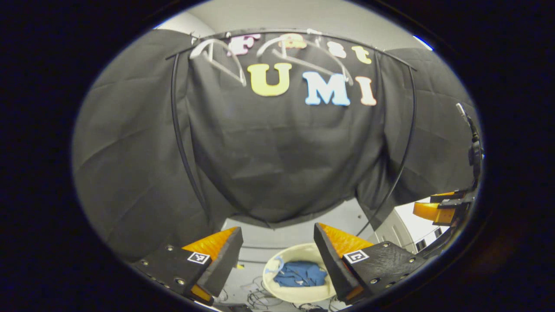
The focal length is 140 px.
Compute the depth of the spot at pixel 193,229 in camera coordinates. Report lengths in meters.
approx. 0.884 metres
The spot at pixel 202,178 vs the spot at pixel 166,152, which is nearer the lens?
the spot at pixel 166,152
Depth reading at the spot at pixel 371,123? Report lengths in meters.
approx. 0.982 metres
Taking 0.52 metres as the threshold, is the spot at pixel 268,63 beyond it from the camera?
yes
Estimate the camera's range to the spot at pixel 242,148. Report lengths in meters.
approx. 1.010 metres
Depth estimate for the spot at pixel 200,78, please. Report lengths in meters.
approx. 0.828 metres
